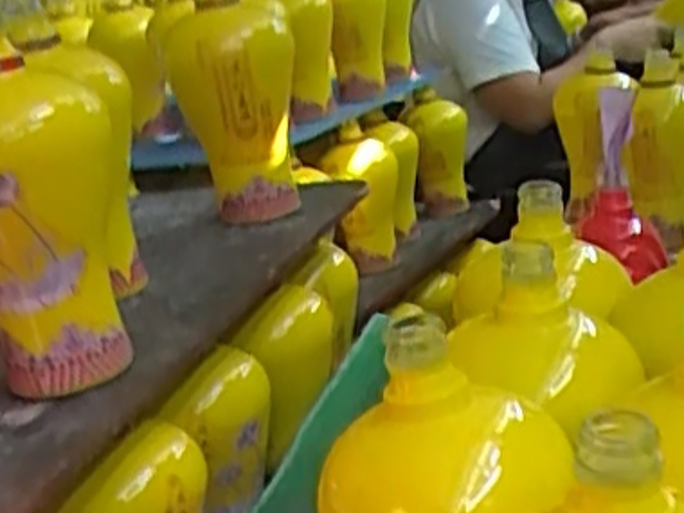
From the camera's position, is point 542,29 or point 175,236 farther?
point 542,29

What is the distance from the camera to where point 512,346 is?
0.526 meters

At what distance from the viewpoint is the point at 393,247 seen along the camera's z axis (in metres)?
1.347

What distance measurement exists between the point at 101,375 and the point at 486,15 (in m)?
0.822

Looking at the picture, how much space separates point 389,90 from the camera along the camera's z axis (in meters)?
1.309

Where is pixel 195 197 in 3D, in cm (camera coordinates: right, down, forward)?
(-12.9, -5.2, 93.9)

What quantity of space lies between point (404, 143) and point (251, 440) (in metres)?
0.640

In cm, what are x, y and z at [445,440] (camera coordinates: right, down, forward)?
(4.1, 7.3, 42.0)

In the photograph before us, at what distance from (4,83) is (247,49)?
25.6 centimetres

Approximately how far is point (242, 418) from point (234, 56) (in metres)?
0.251

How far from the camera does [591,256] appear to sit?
623 mm

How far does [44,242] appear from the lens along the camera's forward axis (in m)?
0.536

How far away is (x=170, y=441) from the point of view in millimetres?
640

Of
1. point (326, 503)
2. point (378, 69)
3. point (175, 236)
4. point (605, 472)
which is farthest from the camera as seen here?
point (378, 69)

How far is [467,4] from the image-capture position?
1290 mm

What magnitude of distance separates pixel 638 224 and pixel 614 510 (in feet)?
1.582

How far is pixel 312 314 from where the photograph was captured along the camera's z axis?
81.8 cm

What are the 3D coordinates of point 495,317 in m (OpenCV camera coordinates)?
(0.076, 0.030, 0.519)

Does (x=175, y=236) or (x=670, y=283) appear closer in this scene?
(x=670, y=283)

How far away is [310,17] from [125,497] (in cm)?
64.0

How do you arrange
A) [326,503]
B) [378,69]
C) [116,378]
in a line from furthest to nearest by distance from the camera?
1. [378,69]
2. [116,378]
3. [326,503]

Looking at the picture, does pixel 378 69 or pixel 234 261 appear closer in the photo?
pixel 234 261

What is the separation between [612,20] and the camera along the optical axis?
50.86 inches
